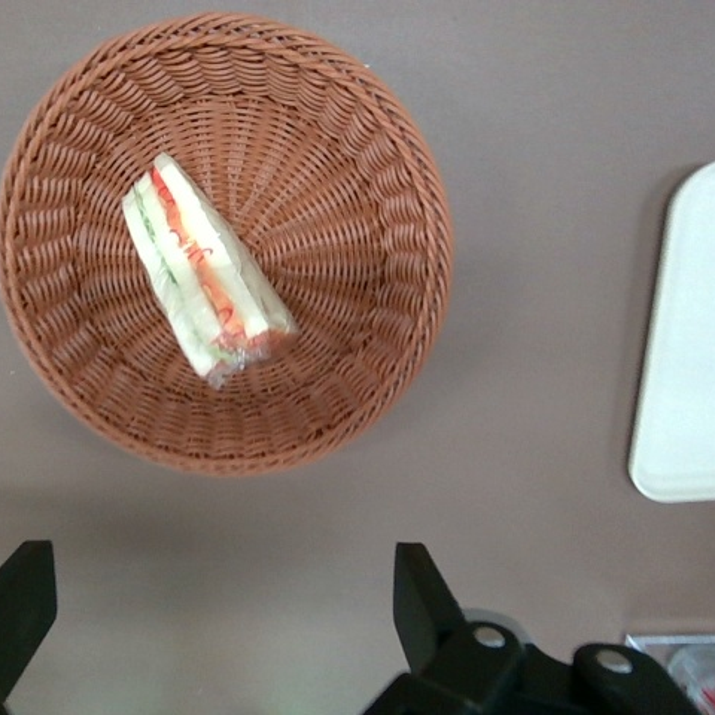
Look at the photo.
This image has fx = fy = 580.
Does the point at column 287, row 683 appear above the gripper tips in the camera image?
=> No
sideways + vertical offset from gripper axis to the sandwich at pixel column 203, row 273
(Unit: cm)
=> Left: 2.6 cm, up: 7.6 cm
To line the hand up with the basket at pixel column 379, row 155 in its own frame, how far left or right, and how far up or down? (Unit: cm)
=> Right: 8.1 cm, up: 14.9 cm
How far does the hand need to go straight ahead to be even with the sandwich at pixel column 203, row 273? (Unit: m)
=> About 0.176 m
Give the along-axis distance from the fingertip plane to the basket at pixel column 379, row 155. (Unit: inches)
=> About 8.9 in
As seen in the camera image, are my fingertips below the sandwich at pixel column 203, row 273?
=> Yes
